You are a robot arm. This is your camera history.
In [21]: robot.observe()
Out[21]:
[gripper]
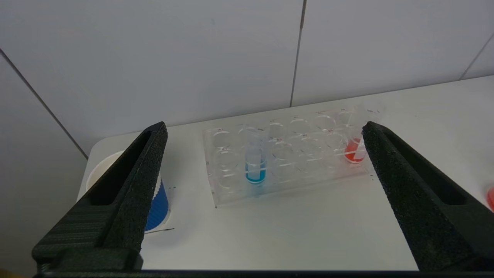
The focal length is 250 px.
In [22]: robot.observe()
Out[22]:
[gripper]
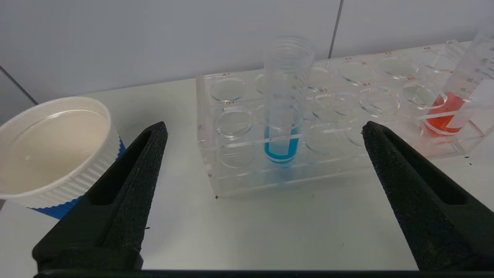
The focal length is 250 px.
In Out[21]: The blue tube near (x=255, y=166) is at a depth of 12.6 inches.
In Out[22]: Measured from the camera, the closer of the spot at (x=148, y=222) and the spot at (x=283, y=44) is the spot at (x=148, y=222).
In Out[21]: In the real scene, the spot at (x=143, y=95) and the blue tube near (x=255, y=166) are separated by 8.9 inches, point to point.
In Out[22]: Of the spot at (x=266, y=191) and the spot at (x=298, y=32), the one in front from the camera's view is the spot at (x=266, y=191).
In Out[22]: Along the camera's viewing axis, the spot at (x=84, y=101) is 6.9 inches out.
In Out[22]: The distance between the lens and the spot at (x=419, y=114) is 7.8 inches.
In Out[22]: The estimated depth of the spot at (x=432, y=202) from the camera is 2.9 inches.
